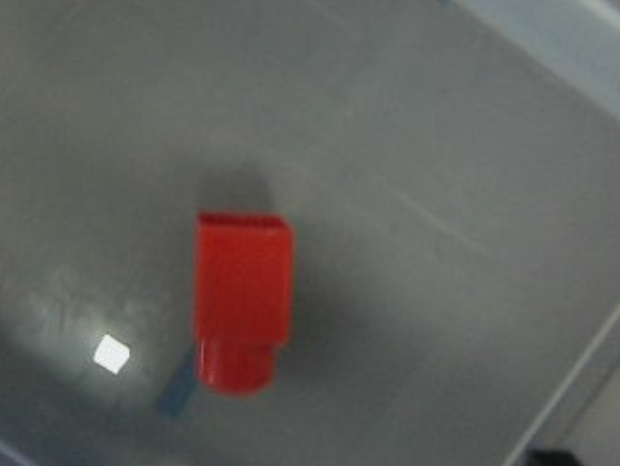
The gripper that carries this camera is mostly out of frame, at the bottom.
- Given the gripper's current pointing direction, how far ahead of the fingertips is the red block at [246, 252]?
- In the pointing direction, the distance still to close between the jaws and the red block at [246, 252] is 0.128 m.
